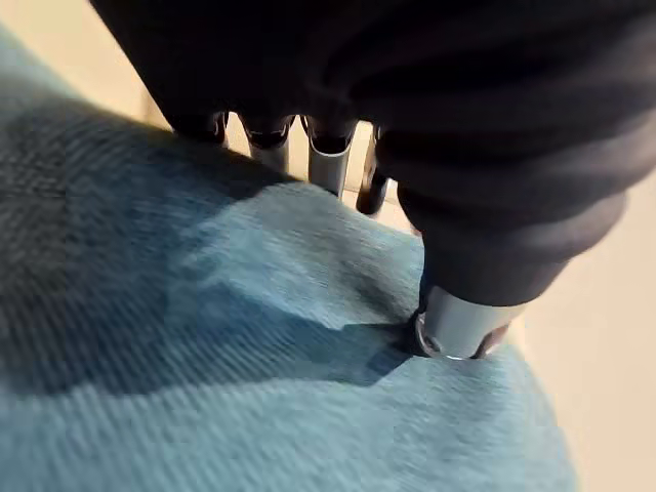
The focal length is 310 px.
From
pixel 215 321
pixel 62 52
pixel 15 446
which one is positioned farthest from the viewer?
pixel 62 52

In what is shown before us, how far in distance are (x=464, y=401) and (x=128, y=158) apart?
0.482ft

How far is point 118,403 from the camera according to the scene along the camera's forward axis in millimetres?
80

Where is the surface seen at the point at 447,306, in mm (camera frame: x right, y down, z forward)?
(32, 15, 90)

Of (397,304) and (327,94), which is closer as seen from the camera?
(327,94)

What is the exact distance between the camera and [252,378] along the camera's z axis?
9.8 cm

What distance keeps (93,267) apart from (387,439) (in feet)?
0.357

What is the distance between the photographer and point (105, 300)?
0.299 ft

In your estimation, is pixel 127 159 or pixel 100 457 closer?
pixel 100 457

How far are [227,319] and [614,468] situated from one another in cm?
20.4

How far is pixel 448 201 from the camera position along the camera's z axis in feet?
0.214

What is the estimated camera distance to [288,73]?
0.071m

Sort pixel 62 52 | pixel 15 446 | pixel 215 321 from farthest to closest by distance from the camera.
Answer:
pixel 62 52, pixel 215 321, pixel 15 446

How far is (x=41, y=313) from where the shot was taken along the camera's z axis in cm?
8.4

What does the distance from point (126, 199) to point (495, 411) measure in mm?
150

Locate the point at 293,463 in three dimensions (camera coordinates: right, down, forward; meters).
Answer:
(-0.013, 0.061, 0.092)

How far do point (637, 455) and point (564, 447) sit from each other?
7.8cm

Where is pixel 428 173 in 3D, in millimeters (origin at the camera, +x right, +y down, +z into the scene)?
(19, -17, 63)

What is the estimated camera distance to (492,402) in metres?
0.116

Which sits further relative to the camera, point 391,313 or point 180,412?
point 391,313

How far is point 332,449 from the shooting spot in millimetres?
98

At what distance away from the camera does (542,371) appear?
6.50 inches

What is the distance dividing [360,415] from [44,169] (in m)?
0.129
